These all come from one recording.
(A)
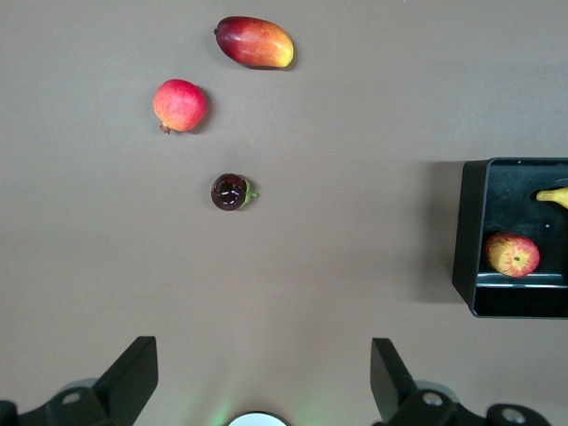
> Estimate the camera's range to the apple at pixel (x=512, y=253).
55.5 cm
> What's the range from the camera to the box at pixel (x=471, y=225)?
55.5 cm
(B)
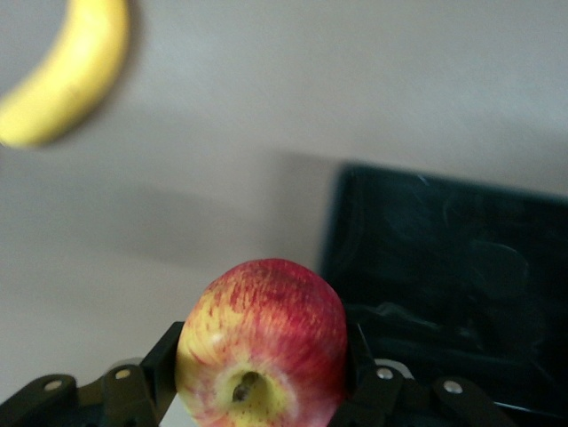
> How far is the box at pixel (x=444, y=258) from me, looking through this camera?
31.9 cm
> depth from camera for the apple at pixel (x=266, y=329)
11.5 cm
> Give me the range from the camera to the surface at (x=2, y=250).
36.8 cm
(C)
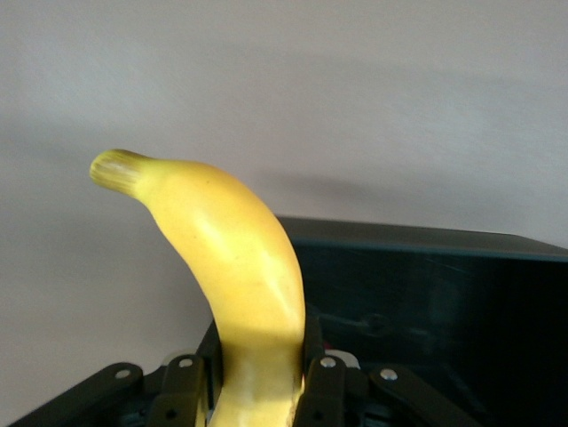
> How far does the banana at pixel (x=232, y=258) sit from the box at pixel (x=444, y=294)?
31.8 cm
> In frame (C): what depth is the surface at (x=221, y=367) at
14.0 cm
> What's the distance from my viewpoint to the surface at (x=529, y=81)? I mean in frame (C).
32.5 cm
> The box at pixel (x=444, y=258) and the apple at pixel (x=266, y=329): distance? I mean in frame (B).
25.6 cm
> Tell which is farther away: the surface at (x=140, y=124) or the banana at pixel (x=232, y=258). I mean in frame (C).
the surface at (x=140, y=124)
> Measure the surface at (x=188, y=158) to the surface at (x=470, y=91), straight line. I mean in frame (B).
25.3 cm
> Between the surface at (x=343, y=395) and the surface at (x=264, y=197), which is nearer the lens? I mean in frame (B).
the surface at (x=343, y=395)
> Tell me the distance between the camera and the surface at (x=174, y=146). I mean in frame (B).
32.1 cm
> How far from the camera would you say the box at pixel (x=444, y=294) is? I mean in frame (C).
36.8 cm
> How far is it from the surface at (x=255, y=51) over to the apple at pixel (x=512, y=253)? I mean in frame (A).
50.0 cm
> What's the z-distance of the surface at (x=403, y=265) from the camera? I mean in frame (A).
63.9 cm
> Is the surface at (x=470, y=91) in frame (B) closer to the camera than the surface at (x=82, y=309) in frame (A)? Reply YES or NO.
YES
